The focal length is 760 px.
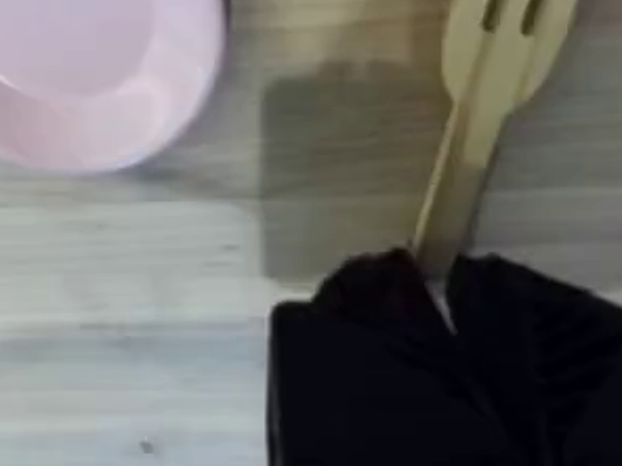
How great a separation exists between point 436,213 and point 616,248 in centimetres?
5.8

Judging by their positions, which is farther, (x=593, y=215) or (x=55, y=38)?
(x=593, y=215)

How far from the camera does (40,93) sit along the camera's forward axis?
0.595 feet

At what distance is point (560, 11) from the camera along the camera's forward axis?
18.6 centimetres

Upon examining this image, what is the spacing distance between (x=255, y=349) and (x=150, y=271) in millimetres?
45

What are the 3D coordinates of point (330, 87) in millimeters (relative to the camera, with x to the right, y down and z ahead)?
(5, -36, 189)

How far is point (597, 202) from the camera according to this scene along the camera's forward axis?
21.3 cm

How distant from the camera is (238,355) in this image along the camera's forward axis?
249 mm

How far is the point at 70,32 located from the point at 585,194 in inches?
5.49

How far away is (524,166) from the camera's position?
0.205 metres

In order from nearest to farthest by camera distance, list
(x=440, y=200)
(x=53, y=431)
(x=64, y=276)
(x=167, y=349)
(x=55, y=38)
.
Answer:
(x=55, y=38) → (x=440, y=200) → (x=64, y=276) → (x=167, y=349) → (x=53, y=431)

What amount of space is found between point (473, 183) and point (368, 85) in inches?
1.47

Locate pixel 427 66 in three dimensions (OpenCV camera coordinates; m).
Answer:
(0.028, -0.040, 0.186)

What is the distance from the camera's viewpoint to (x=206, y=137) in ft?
0.646

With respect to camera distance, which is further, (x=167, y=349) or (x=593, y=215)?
(x=167, y=349)

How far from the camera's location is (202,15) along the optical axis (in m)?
0.165

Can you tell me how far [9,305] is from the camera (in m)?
0.233

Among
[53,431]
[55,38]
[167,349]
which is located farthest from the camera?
[53,431]

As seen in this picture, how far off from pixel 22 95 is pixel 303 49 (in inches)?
2.73

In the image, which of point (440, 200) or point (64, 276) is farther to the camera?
point (64, 276)

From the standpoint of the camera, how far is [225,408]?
26.4 centimetres

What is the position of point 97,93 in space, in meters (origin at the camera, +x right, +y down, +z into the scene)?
(-0.052, -0.034, 0.182)

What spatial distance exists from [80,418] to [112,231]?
8.7cm
